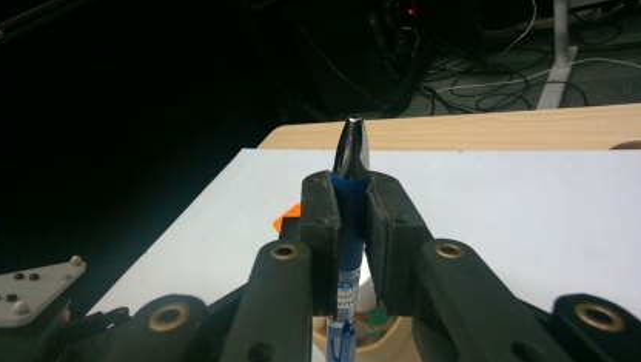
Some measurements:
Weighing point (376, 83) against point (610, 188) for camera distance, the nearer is point (610, 188).
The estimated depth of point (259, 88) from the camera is 1432 millimeters.
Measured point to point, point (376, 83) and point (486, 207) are 1303 millimeters apart.
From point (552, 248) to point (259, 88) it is 1336 millimeters.
